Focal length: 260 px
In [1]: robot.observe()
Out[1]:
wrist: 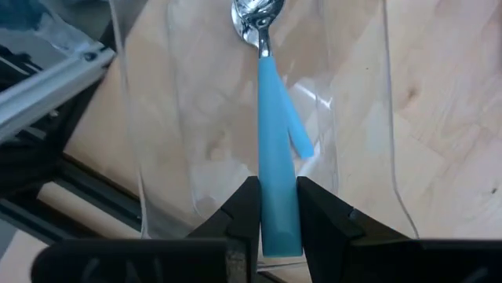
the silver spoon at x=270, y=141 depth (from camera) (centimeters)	10.6
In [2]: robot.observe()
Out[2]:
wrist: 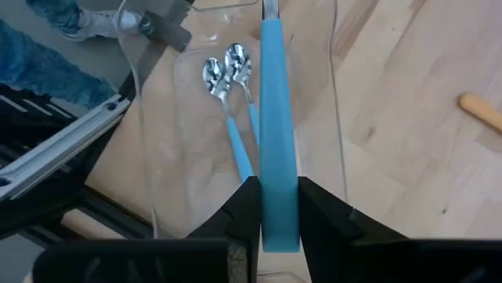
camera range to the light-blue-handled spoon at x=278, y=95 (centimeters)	10.1
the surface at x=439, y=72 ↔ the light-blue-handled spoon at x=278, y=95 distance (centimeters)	30.1
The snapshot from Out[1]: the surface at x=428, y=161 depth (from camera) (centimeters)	25.0
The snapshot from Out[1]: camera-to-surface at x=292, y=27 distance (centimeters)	23.8
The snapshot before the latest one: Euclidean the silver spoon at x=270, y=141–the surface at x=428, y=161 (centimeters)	22.1
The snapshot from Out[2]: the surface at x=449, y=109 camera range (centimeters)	30.2
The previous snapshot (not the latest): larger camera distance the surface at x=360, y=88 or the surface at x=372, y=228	surface at x=360, y=88
